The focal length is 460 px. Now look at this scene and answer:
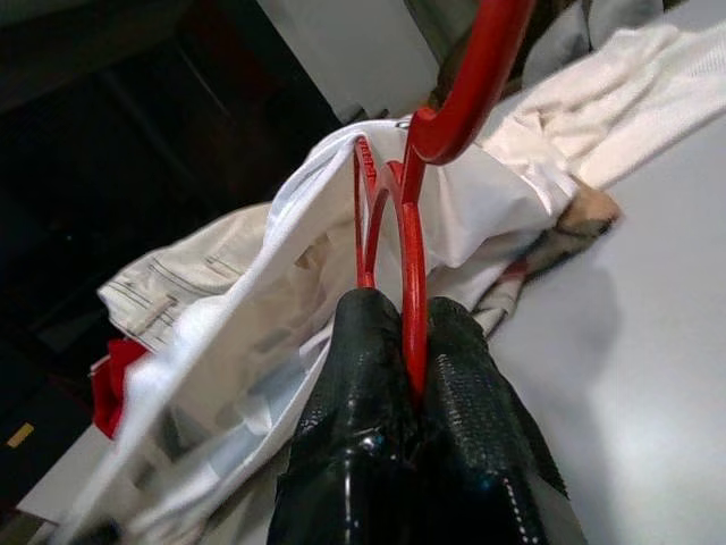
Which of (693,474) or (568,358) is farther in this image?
(568,358)

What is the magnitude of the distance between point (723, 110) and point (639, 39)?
24.8cm

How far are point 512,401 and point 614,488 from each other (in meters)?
0.15

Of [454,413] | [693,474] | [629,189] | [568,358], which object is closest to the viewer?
[454,413]

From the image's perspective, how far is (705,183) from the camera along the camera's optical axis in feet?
0.96

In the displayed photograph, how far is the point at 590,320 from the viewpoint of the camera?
0.843ft

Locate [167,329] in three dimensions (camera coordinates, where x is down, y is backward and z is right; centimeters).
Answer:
(5.7, -42.4, -18.3)

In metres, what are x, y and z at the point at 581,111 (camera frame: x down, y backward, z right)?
(-0.161, -0.464, 0.223)

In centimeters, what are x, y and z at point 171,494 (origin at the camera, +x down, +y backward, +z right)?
(12.7, -25.6, -10.9)

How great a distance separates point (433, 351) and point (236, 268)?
400 mm

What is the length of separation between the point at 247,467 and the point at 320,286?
111mm

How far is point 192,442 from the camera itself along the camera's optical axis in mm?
256

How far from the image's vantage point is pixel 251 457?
25.5cm

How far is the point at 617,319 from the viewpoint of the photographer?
246 mm

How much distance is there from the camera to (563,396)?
0.23 meters

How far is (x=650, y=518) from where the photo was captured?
0.542 ft

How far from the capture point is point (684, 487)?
0.545 ft

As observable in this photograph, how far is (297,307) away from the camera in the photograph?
10.75 inches

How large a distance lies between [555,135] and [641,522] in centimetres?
37.2

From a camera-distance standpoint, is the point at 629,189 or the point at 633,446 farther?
the point at 629,189

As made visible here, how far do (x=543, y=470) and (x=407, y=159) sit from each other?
0.05 m

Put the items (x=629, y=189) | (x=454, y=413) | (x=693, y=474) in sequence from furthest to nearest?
1. (x=629, y=189)
2. (x=693, y=474)
3. (x=454, y=413)

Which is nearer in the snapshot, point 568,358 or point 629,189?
point 568,358
